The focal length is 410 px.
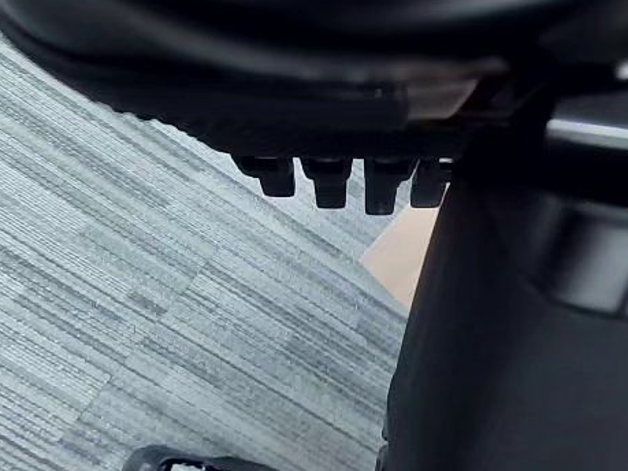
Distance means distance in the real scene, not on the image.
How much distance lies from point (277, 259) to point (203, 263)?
10.4cm

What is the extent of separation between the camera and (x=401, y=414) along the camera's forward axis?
0.066 m

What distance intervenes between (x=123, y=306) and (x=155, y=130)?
270mm

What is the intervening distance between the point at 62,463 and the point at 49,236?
10.68 inches

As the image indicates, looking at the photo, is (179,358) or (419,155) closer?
(419,155)

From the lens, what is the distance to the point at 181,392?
1.712 feet

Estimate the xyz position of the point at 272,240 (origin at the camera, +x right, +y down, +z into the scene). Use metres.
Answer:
(-0.062, 0.008, 0.633)

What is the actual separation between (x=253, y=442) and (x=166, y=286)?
0.234m

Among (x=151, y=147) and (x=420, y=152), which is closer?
(x=420, y=152)

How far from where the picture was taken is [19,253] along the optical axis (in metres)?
0.541

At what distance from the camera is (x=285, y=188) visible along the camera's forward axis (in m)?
0.149

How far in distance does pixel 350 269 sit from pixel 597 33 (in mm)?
611

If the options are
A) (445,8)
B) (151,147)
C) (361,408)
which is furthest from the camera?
(151,147)

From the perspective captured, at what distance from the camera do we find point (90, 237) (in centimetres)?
56.9

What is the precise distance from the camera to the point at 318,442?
0.533 metres

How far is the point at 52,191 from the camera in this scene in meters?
0.581

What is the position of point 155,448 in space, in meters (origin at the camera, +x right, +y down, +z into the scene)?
(-0.184, 0.249, 0.488)

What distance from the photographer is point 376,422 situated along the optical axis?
22.08 inches

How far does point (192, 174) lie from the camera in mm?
642

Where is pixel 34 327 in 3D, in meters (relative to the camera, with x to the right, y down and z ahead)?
(-0.327, 0.110, 0.515)

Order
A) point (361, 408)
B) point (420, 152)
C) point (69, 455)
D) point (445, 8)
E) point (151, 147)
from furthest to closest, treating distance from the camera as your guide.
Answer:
point (151, 147), point (361, 408), point (69, 455), point (420, 152), point (445, 8)

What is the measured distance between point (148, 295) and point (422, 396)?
0.553 metres

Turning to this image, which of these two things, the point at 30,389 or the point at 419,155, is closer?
the point at 419,155
